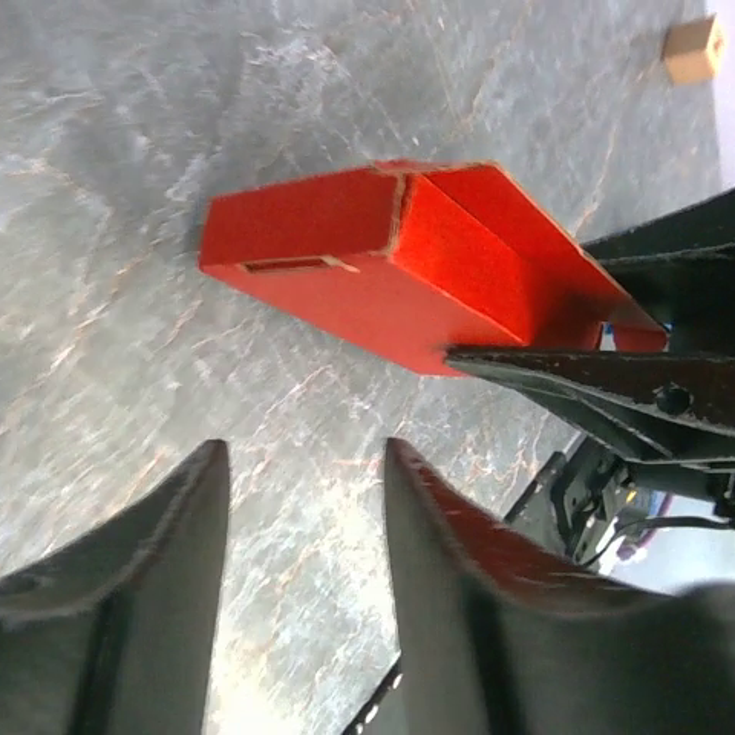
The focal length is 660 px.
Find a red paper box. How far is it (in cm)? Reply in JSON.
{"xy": [403, 251], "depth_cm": 16.1}
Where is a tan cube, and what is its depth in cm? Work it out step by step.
Position in the image: (695, 39)
Edge pixels: (663, 60), (724, 44)
Span in the image = √((724 - 663)² + (60 - 44)²) = 63 px
Physical span ≈ 4.4 cm
Distance = focal length × physical span / span in the image = 660 × 4.4 / 63 = 46.1 cm
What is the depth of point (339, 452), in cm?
28.5
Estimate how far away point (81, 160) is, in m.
0.197
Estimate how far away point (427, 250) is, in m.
0.167
